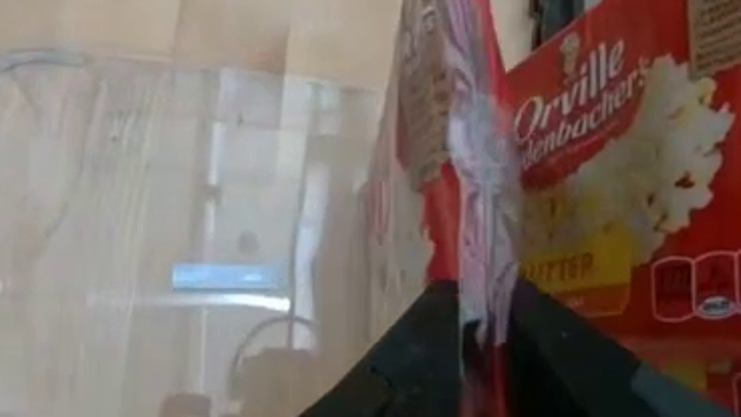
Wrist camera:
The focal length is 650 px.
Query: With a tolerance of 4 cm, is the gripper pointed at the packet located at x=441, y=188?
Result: yep
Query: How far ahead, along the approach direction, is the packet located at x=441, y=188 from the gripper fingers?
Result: approximately 0.7 cm
